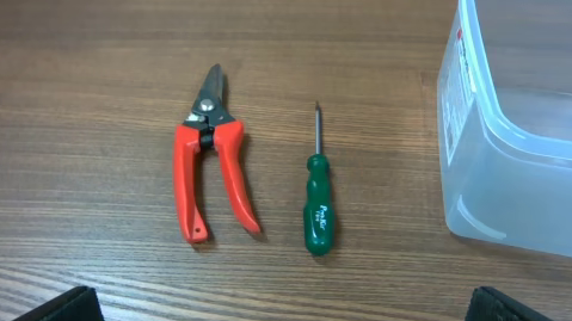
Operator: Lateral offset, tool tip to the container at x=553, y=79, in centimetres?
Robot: right: 22.0cm
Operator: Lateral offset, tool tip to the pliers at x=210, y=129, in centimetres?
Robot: left: 5.6cm
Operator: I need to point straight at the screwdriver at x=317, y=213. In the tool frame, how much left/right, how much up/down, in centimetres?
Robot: right: 1.8cm / down: 5.5cm
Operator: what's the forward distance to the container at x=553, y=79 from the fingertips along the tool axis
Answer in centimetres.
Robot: 24.7cm
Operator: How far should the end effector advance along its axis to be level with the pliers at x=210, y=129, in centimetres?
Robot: 20.0cm
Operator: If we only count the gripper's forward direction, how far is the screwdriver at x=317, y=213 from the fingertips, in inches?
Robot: 5.0in
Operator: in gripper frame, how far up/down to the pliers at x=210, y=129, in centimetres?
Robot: down: 2.8cm
